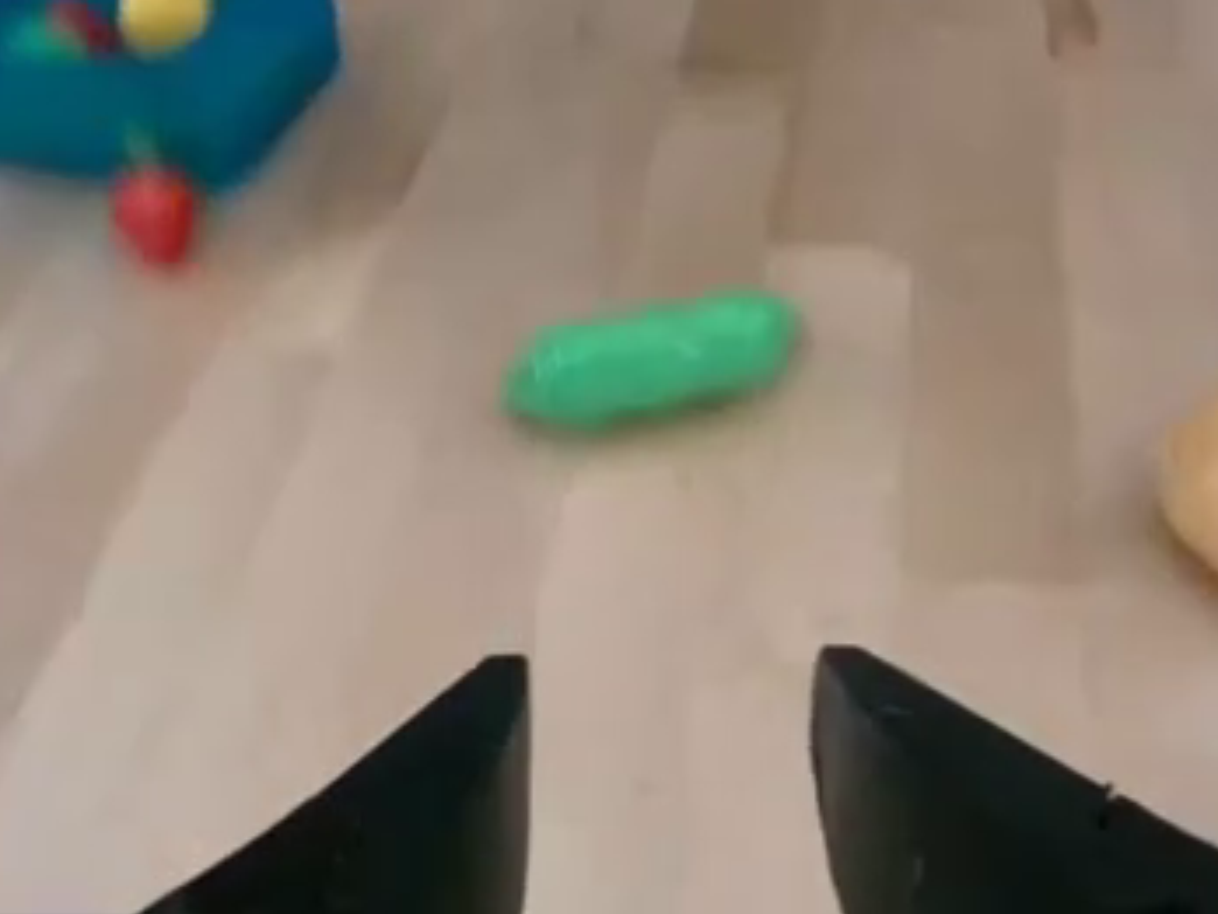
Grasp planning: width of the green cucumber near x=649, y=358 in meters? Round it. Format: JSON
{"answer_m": 0.03}
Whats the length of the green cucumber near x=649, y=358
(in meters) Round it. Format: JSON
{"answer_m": 0.09}
